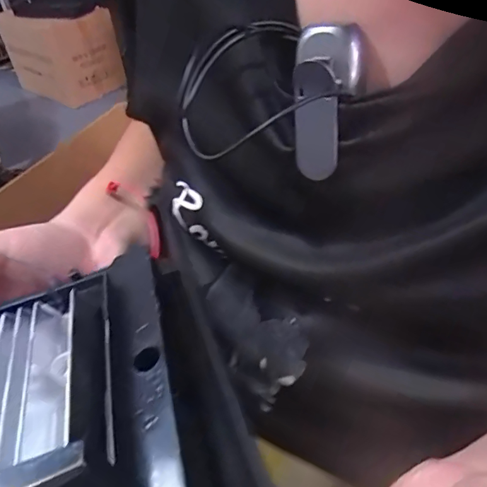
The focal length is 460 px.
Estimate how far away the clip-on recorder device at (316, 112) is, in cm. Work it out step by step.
Edge pixels: (328, 24), (328, 178)
Physical span: about 5.7 cm
Span in pixels = 178 - 24 = 154 px
Depth = focal length * physical span / span in pixels = 460 * 5.7 / 154 = 17.0 cm
